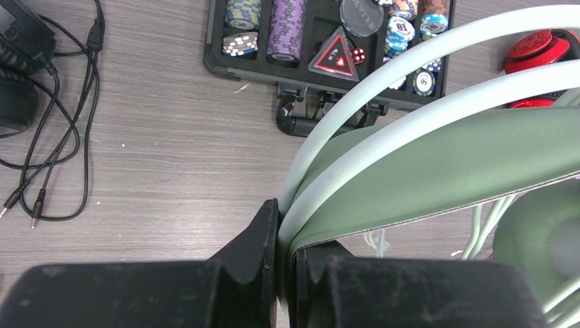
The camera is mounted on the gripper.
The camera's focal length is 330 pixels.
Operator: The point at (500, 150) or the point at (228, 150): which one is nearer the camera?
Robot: point at (500, 150)
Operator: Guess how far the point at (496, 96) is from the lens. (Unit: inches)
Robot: 2.9
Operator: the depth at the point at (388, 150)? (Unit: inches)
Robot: 3.4
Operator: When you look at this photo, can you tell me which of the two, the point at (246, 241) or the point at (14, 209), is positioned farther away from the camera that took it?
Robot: point at (14, 209)
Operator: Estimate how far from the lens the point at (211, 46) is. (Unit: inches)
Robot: 14.5
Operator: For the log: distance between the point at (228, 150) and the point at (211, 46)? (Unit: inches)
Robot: 5.1
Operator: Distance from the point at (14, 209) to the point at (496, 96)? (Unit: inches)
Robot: 17.9
